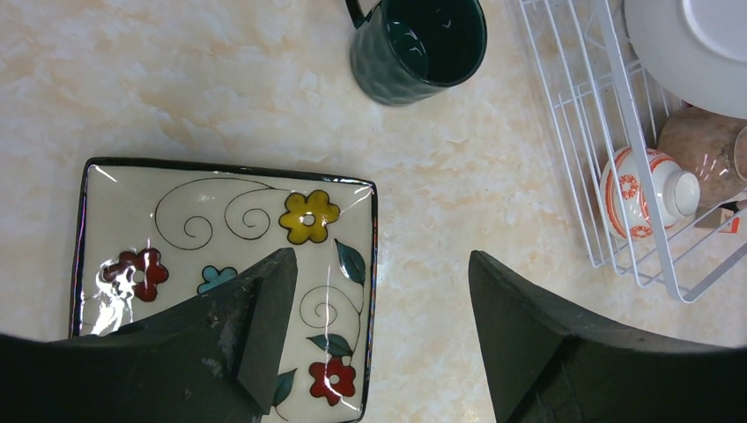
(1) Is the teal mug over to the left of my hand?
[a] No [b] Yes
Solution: a
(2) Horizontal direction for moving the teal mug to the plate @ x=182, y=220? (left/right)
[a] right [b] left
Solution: b
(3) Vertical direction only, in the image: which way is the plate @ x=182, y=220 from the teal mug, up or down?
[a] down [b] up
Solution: a
